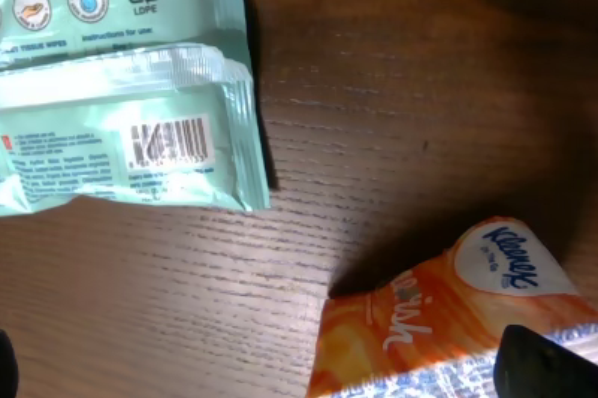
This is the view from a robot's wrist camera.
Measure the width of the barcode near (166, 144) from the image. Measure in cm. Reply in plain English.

The barcode near (166, 144) is roughly 1.5 centimeters across.

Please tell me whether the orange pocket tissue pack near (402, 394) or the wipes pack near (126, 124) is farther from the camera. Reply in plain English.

Of the orange pocket tissue pack near (402, 394) and the wipes pack near (126, 124), the more remote from the camera is the wipes pack.

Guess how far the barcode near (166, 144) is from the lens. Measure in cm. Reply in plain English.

From the viewpoint of this photo, the barcode near (166, 144) is 15.3 centimeters away.

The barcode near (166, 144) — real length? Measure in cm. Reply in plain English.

The estimated length of the barcode near (166, 144) is 2.8 centimeters.

